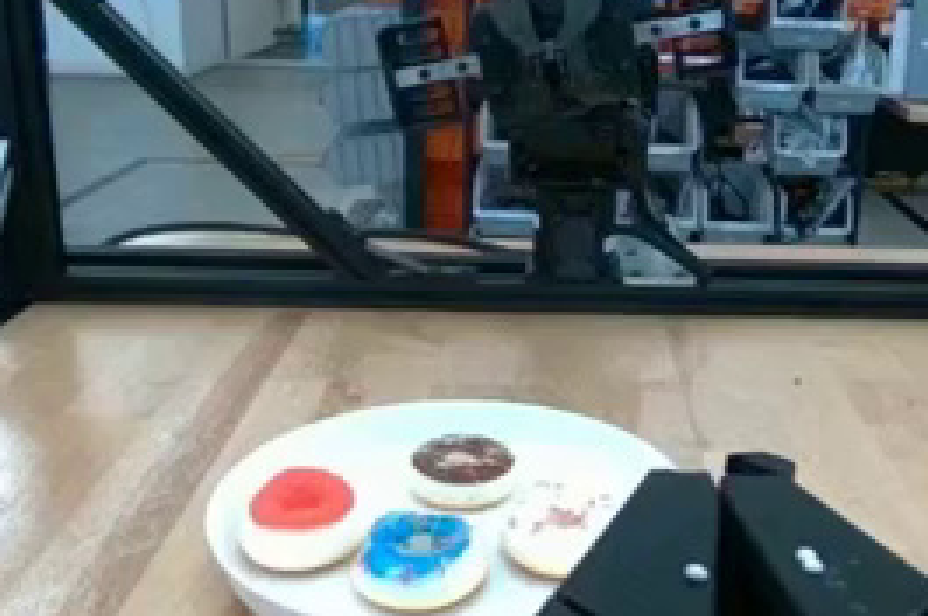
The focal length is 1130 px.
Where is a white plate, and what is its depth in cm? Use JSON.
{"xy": [358, 442], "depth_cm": 51.7}
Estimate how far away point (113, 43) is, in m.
0.710
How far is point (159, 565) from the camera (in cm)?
45.0
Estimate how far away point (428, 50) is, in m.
0.612
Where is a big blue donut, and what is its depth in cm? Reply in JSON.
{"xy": [421, 540], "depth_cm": 43.5}
